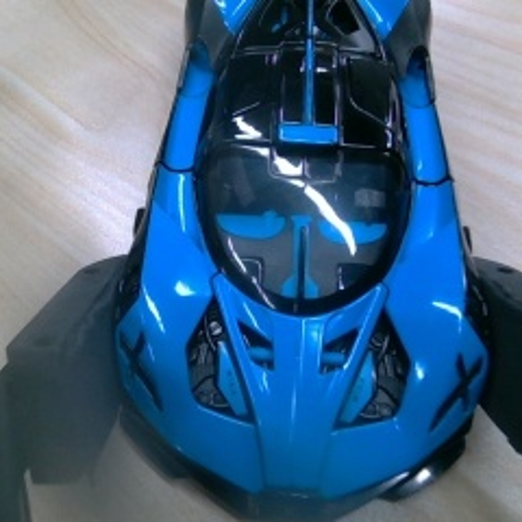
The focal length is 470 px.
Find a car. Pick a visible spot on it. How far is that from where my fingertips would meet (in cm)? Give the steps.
Where the fingertips would meet: at (286, 287), depth ≈ 11.2 cm
Car: at (303, 359), depth ≈ 7.1 cm
Forward = object depth - fingertip depth = 7.1 - 11.2 = -4.1 cm
Right of the fingertips ≈ -0.1 cm
Down from the fingertips ≈ 0.8 cm
Straight-line distance = sqrt(forward^2 + right^2 + down^2) = sqrt((-4.1)^2 + (-0.1)^2 + 0.8^2) = 4.2 cm
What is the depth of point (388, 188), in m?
0.082
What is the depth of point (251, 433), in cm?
6.9
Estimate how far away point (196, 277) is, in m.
0.077
